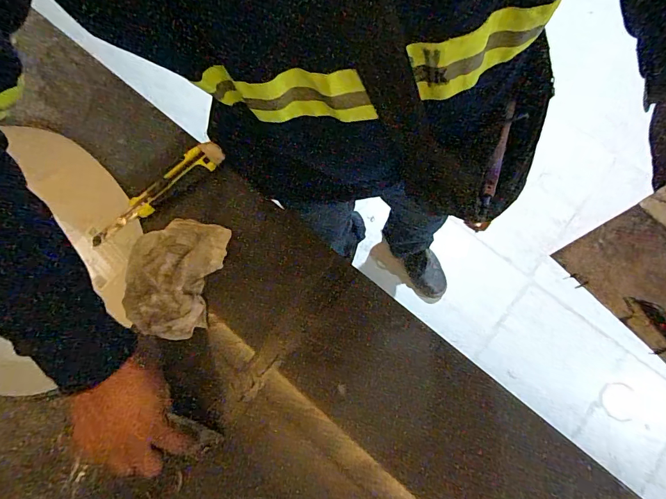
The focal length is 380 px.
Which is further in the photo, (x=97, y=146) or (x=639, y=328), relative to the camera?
(x=97, y=146)

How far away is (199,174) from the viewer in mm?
537

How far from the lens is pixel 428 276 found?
4.084ft

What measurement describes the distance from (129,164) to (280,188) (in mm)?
230

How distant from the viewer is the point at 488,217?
40.1 centimetres

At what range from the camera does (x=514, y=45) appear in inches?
10.58

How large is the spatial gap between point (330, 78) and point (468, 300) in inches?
50.90

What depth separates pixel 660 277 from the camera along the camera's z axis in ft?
0.756

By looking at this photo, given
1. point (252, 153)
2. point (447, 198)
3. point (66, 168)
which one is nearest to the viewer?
point (447, 198)

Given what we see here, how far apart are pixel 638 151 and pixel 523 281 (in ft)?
1.785

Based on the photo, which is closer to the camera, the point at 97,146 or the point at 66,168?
the point at 97,146

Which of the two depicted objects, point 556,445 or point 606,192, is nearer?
point 556,445

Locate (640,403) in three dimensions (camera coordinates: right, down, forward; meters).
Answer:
(0.912, 0.457, 1.138)

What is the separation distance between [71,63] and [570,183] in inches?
58.84

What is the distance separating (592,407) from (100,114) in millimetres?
1481

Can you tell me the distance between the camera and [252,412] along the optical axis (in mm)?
469

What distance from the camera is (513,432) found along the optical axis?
1.505ft

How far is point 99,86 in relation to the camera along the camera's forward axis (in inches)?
21.24

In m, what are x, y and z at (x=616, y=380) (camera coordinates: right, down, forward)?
(0.871, 0.405, 1.178)

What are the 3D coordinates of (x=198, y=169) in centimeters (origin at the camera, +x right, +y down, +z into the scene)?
(-18.8, -11.2, 53.8)

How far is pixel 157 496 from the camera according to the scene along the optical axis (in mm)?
434

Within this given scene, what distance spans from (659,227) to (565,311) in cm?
117.8

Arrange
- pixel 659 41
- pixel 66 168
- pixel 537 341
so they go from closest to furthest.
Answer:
1. pixel 659 41
2. pixel 66 168
3. pixel 537 341
